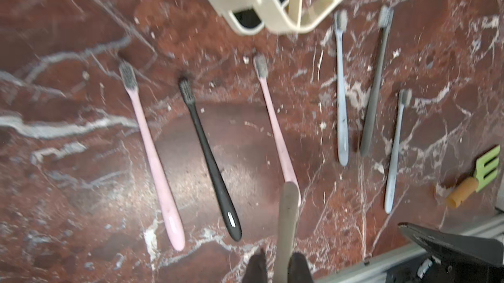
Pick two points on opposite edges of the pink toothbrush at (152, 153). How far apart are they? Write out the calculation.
Actual size: about 18.5 cm
Edge pixels: (126, 61), (180, 250)
Size in pixels = sqrt((180 - 126)^2 + (250 - 61)^2) = 197 px
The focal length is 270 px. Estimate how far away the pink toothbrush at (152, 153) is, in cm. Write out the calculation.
Depth = focal length * actual size / size in pixels = 270 * 18.5 / 197 = 25.4 cm
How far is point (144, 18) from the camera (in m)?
0.23
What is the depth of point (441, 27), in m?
0.41
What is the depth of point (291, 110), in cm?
31.7
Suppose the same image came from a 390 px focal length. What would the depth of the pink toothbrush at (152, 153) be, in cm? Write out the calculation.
Depth = focal length * actual size / size in pixels = 390 * 18.5 / 197 = 36.6 cm
